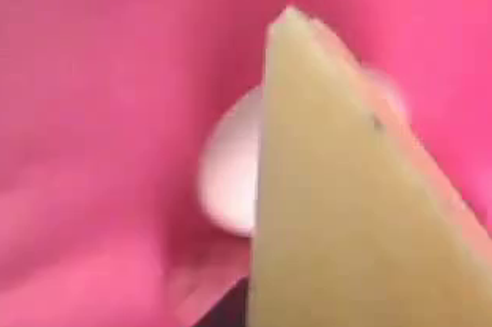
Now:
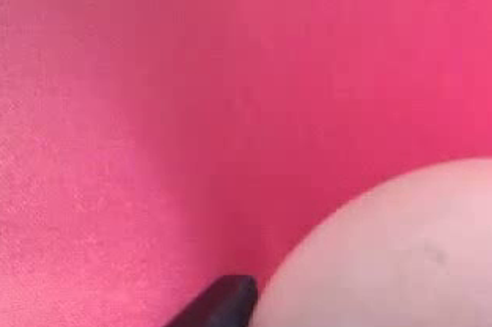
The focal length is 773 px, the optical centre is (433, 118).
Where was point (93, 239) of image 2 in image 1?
[121, 139]
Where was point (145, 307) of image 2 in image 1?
[154, 172]
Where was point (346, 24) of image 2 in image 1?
[252, 17]
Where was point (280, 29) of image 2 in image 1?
[216, 22]
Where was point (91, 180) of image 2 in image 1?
[118, 107]
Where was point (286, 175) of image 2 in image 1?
[227, 96]
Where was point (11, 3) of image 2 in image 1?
[64, 18]
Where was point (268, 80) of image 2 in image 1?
[212, 49]
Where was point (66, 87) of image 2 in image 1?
[99, 60]
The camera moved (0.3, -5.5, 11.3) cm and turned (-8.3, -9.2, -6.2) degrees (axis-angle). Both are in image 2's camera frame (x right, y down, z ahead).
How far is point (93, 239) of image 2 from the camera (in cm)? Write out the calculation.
Match in image 1: (121, 139)
Lens distortion: small
With the camera's turn undone = (121, 139) rotated by (8.3, 9.2, 6.2) degrees = (261, 2)
Parallax in y = 2 − 239 = -237 px
Pixels from centre = 2 − 118 = -116 px
Depth = (focal length × move down − pixels from centre × move ahead) / parallax = (773 × (-5.5) − (-116) × 11.3) / (-237) = (-4251.5 − (-1310.8)) / (-237) = -2940.7 / (-237) = 12.4 cm
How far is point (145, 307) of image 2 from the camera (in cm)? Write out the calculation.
Match in image 1: (154, 172)
Lens distortion: small
With the camera's turn undone = (154, 172) rotated by (8.3, 9.2, 6.2) degrees = (289, 37)
Parallax in y = 37 − 307 = -270 px
Pixels from centre = 37 − 118 = -81 px
Depth = (focal length × move down − pixels from centre × move ahead) / parallax = (773 × (-5.5) − (-81) × 11.3) / (-270) = (-4251.5 − (-915.3)) / (-270) = -3336.2 / (-270) = 12.4 cm
